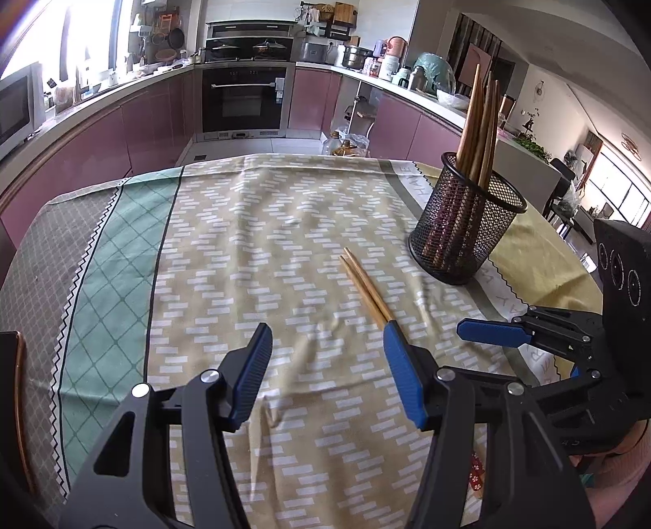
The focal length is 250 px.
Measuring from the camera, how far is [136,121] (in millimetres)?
764

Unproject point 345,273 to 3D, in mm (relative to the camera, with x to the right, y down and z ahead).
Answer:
(14, 8, 204)

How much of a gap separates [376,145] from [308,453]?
1459 millimetres

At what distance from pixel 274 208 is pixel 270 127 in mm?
2295

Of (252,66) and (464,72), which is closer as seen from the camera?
(252,66)

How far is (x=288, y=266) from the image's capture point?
19.9 centimetres

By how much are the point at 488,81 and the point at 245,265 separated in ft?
1.005

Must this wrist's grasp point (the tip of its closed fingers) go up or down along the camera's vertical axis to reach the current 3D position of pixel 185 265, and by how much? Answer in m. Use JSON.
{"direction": "up", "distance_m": 0.033}

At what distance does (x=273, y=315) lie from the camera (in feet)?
0.547

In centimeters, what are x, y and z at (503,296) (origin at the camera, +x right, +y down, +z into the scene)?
(18.8, 3.6, 21.8)

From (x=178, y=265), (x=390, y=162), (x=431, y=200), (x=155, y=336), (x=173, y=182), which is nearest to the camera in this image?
(x=155, y=336)

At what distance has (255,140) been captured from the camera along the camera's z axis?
208.4 cm

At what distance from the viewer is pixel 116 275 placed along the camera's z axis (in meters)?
0.156

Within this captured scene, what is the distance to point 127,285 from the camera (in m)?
0.153

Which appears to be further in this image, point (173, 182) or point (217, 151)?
point (217, 151)

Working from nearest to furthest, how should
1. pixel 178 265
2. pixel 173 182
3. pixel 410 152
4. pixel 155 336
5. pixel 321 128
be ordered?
pixel 155 336 < pixel 178 265 < pixel 173 182 < pixel 410 152 < pixel 321 128

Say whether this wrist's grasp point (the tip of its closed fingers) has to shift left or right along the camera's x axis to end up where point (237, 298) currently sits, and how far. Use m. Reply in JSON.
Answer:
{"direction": "left", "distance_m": 0.064}

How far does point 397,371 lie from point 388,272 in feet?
0.416

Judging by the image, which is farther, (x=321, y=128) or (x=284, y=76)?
(x=321, y=128)

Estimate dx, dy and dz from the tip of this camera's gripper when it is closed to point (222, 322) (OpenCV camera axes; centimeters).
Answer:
(-7.0, 0.5, 2.4)

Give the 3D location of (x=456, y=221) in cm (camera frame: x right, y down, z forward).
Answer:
(10.6, -3.4, 18.5)

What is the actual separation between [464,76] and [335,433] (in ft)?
13.126

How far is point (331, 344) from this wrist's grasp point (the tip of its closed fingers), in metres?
0.035

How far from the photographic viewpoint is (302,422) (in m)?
0.121

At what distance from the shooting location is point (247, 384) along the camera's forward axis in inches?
3.12

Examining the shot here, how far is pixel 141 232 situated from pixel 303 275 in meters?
0.165

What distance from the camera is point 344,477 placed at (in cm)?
10.1
